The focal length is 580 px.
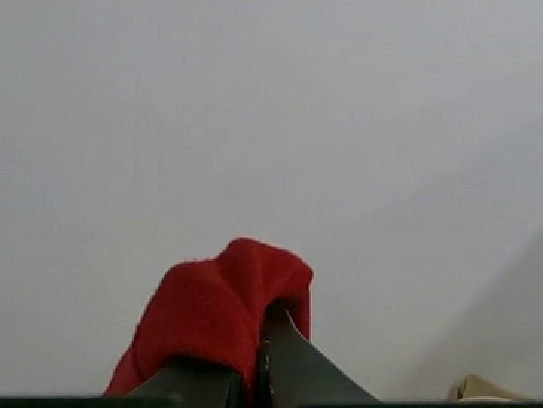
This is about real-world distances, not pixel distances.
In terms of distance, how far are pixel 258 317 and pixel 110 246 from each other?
1.567 ft

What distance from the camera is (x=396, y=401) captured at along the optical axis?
2.414ft

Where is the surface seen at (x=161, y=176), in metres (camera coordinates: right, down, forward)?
(-0.107, -0.026, 0.563)

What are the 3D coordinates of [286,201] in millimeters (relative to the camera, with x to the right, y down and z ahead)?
(15, -2, 615)

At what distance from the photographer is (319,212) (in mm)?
632

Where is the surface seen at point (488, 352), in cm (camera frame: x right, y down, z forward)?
(28.7, 19.6, 76.7)

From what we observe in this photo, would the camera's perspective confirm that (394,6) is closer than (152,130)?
No

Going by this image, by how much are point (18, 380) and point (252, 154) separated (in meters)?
0.33

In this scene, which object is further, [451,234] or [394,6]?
[451,234]

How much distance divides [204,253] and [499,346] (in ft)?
1.42

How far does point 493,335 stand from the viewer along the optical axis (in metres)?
0.76

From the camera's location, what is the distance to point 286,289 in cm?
13.3

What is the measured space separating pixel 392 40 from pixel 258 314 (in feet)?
1.77

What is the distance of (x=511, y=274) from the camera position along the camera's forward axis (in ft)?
2.44

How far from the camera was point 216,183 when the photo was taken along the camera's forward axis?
58.4cm

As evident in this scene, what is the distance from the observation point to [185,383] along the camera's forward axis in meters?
0.08

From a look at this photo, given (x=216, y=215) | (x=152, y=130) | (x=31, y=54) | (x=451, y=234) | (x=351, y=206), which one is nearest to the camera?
(x=31, y=54)

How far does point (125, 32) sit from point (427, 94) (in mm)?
324

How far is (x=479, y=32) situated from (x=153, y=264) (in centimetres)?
42.7

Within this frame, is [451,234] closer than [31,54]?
No

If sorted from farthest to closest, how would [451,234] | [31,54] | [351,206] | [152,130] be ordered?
[451,234]
[351,206]
[152,130]
[31,54]

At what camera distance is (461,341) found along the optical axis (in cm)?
74.8

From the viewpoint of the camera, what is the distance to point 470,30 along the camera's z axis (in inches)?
24.97
